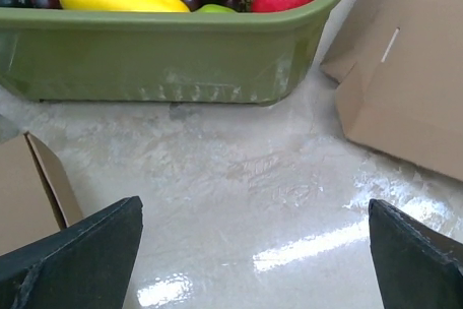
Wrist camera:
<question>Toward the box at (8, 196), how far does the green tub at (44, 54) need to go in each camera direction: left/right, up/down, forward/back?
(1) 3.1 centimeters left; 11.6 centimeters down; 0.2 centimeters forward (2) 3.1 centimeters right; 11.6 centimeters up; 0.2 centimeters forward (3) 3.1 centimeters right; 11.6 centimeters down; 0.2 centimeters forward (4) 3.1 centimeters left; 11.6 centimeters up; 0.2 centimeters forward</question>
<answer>1</answer>
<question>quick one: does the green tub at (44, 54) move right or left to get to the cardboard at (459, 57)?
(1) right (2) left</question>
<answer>1</answer>
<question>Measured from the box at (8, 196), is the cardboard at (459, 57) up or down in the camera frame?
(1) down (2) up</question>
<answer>2</answer>
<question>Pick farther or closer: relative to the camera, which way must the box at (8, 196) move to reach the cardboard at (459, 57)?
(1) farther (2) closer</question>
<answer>1</answer>
